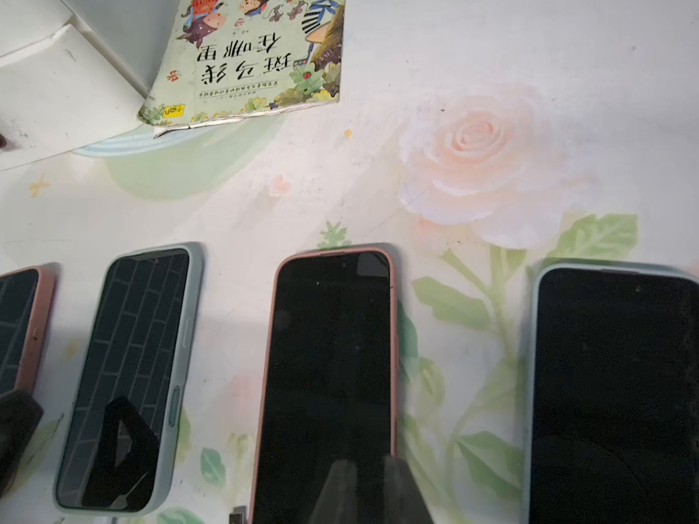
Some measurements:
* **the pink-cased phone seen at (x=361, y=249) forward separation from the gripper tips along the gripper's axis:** 5 inches
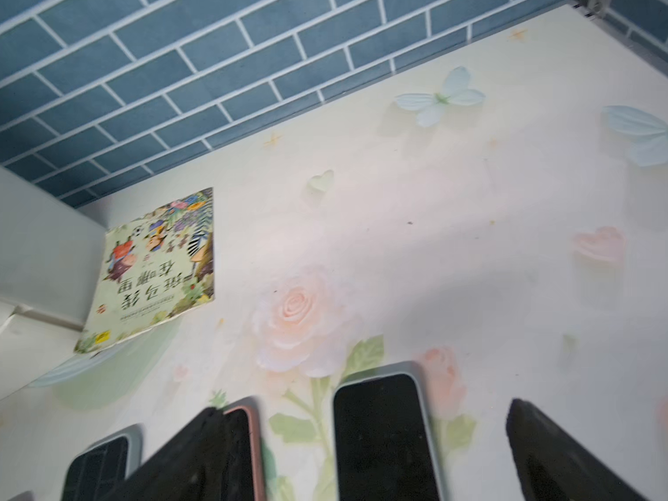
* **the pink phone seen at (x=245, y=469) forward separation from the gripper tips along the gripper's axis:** 3 inches
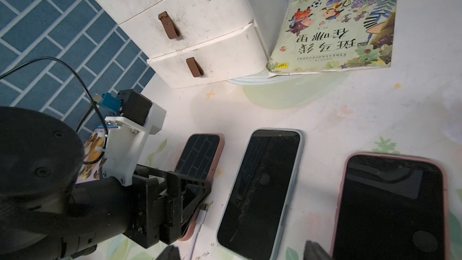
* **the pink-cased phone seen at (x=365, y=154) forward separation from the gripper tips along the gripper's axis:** 4 inches
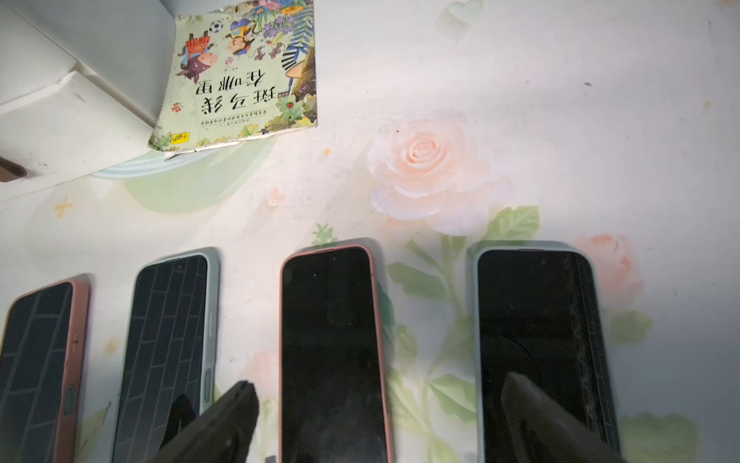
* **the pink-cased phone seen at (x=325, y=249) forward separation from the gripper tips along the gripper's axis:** 5 inches
